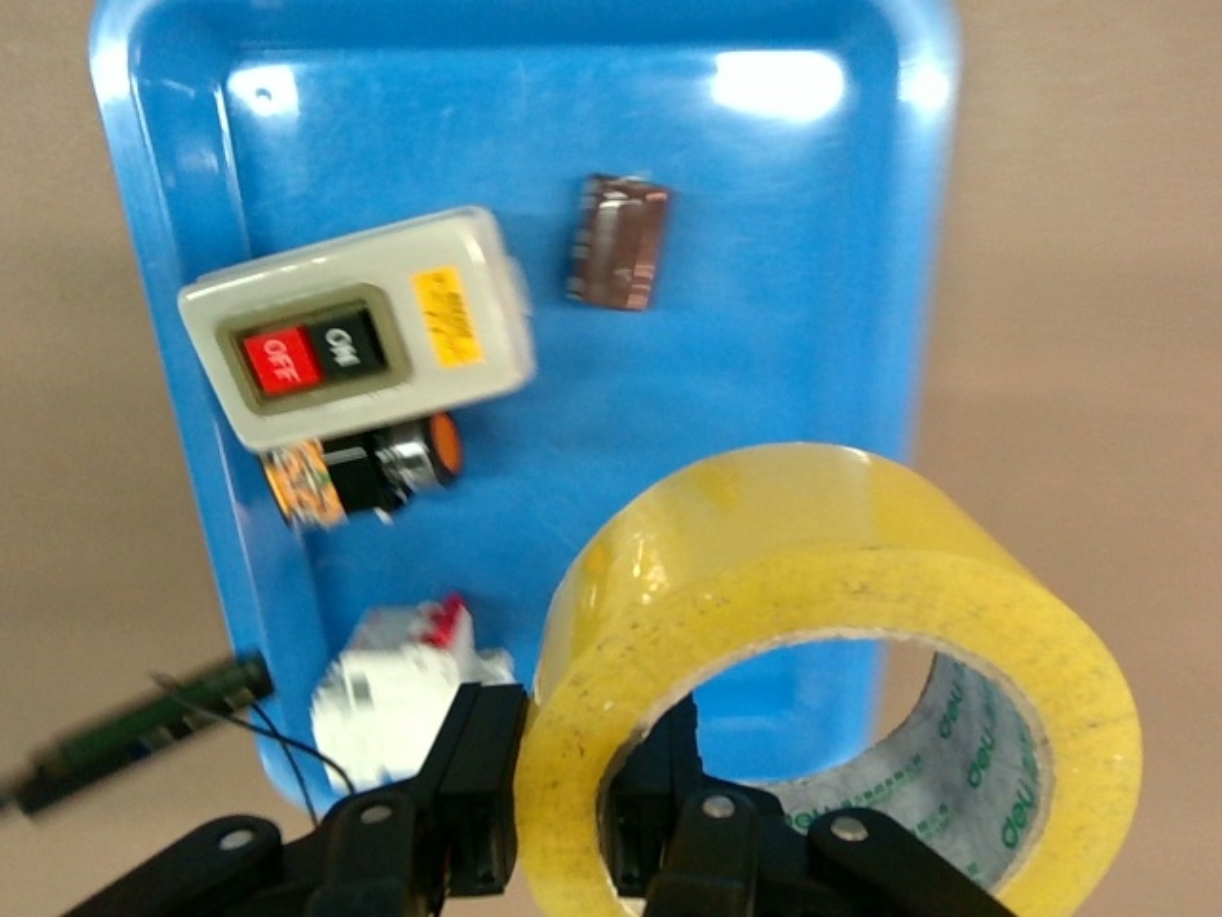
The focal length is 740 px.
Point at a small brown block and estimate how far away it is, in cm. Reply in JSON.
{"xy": [615, 241], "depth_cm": 24.6}
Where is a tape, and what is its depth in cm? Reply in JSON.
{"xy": [821, 574], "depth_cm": 10.7}
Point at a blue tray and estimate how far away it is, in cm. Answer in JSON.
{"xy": [764, 287], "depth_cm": 27.6}
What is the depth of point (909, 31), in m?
0.222
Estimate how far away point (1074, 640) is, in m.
0.110
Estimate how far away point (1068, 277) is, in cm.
27.8
